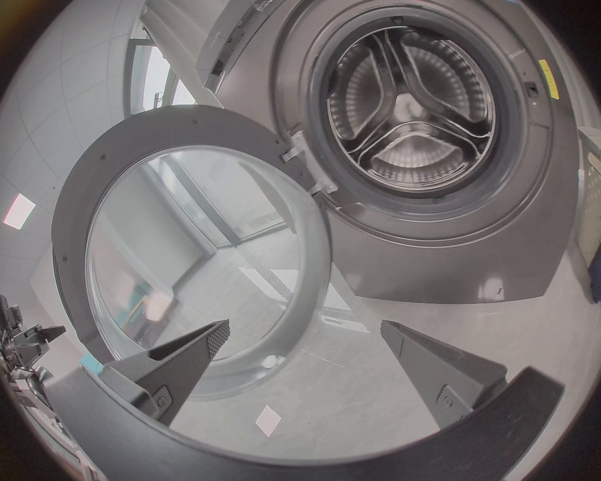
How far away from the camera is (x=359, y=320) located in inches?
19.24

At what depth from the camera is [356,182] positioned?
28.9 centimetres

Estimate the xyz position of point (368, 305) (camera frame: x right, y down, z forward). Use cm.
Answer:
(23.2, 22.2, 51.3)

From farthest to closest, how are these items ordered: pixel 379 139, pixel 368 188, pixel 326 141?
pixel 379 139
pixel 368 188
pixel 326 141

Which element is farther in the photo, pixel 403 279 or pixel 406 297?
pixel 406 297

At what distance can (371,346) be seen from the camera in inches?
15.54

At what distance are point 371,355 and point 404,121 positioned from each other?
2.202ft

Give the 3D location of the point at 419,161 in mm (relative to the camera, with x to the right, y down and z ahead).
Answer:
(347, -231, 384)

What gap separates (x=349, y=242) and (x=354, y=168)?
0.171 m

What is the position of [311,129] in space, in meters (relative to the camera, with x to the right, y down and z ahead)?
(0.019, -0.192, 0.250)

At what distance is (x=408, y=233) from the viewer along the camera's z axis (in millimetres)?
286

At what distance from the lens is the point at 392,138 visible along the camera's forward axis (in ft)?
1.347

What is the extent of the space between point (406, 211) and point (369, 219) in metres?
0.075

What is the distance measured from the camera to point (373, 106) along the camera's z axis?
368 mm

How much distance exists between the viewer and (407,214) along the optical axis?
0.867ft

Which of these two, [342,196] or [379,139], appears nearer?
[342,196]

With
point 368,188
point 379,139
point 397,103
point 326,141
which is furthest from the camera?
point 379,139

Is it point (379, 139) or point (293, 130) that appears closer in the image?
point (293, 130)

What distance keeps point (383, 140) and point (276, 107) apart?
363 mm

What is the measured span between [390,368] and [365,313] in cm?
19.5

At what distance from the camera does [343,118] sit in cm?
44.5

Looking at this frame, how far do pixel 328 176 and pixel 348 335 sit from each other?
1.541 ft

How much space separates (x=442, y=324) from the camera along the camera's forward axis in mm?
313
